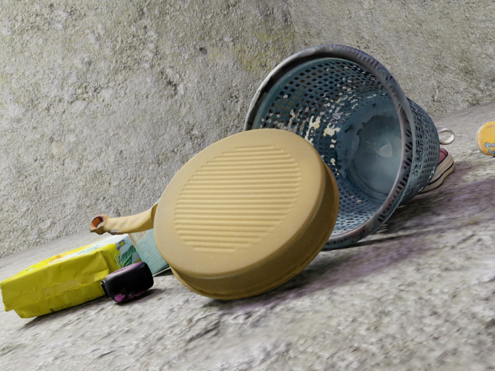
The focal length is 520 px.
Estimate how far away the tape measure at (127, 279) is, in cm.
64.9
